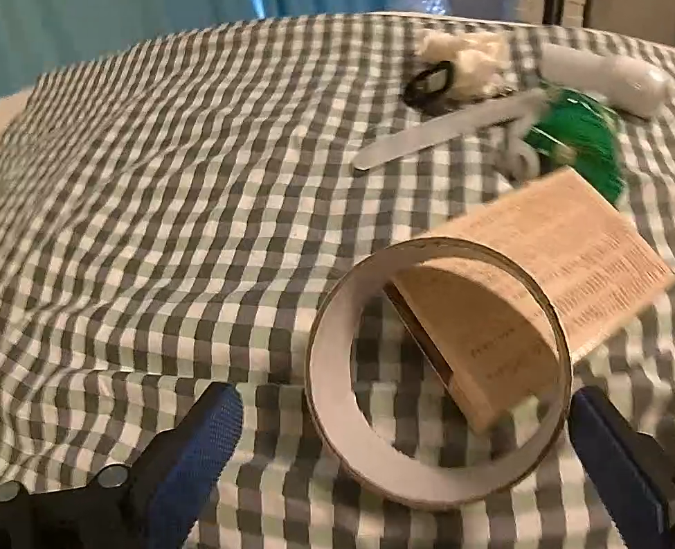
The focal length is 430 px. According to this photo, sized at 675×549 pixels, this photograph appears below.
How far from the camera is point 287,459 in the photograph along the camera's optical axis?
0.155 meters

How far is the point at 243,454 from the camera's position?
0.160m

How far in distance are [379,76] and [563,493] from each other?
0.310 meters

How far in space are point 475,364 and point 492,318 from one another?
1.8 cm

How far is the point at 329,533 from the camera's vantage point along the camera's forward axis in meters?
0.135

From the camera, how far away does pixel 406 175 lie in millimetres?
237

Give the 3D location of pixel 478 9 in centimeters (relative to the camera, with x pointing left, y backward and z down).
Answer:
(-58.9, -157.3, -120.0)

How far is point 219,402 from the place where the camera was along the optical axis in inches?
4.02

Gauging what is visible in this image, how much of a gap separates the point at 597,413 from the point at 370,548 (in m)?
0.095

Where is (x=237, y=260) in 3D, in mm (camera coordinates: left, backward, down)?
(53, -223, -7)

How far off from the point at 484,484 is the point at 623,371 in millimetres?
80

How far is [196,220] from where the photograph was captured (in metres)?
0.248

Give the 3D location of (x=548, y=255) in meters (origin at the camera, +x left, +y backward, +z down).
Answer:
(-0.080, -0.148, -0.007)

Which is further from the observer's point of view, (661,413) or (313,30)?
(313,30)

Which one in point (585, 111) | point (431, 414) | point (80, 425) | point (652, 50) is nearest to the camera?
point (431, 414)

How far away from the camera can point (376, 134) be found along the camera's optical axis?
267 millimetres

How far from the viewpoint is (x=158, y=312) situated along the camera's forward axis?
206 mm

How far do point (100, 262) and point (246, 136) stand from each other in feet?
0.434

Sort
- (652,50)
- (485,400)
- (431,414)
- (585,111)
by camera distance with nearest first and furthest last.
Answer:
1. (485,400)
2. (431,414)
3. (585,111)
4. (652,50)

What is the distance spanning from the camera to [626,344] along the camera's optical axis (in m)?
0.153

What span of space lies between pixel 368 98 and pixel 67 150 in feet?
0.954

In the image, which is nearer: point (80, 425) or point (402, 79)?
point (80, 425)

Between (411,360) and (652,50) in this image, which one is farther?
(652,50)
